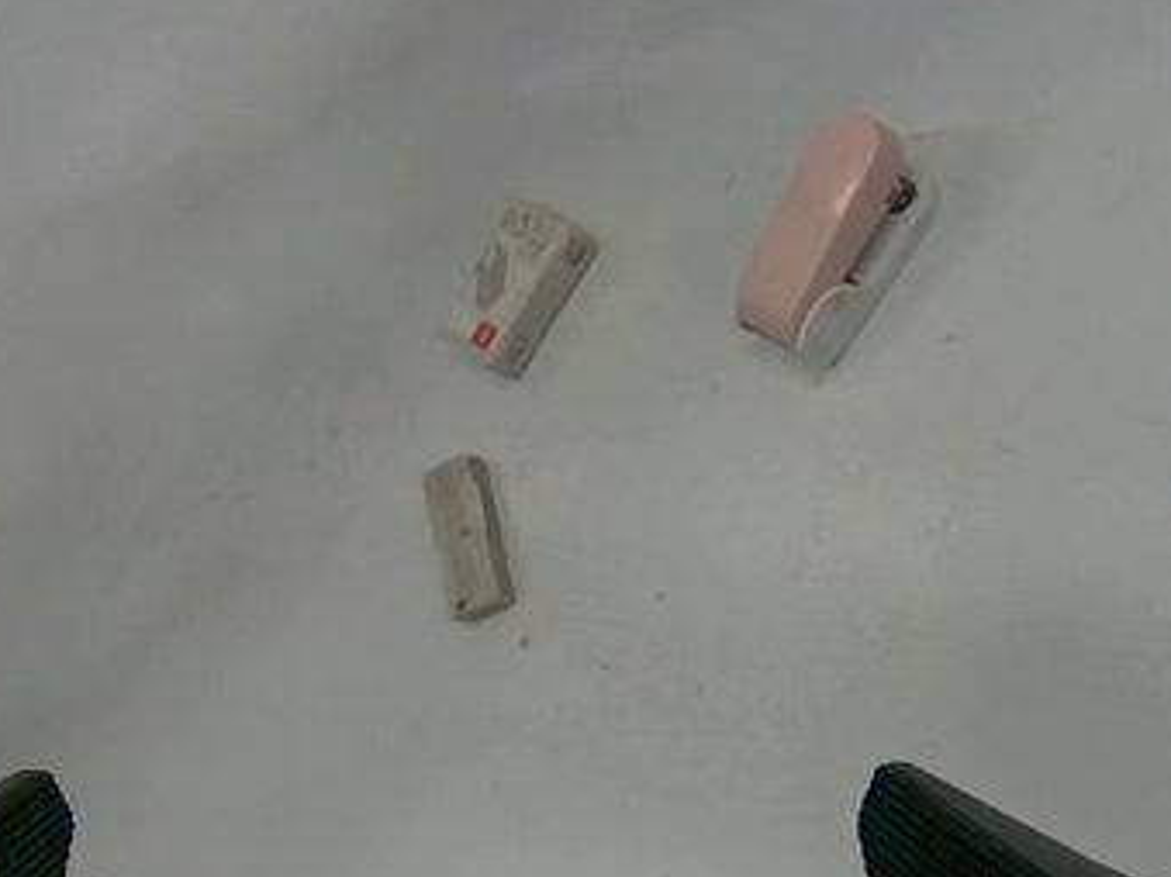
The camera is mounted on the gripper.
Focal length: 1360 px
(1) The white eraser seen at x=537, y=257, length end to end?
A: 2.7 centimetres
B: 1.4 centimetres
C: 0.7 centimetres
D: 5.4 centimetres
Solution: D: 5.4 centimetres
(2) The white eraser seen at x=537, y=257: how wide?
A: 10.4 centimetres
B: 3.2 centimetres
C: 5.8 centimetres
D: 1.8 centimetres
Solution: B: 3.2 centimetres
